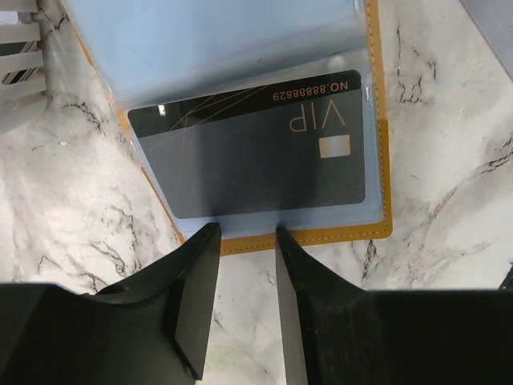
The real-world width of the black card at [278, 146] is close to 5.2 cm.
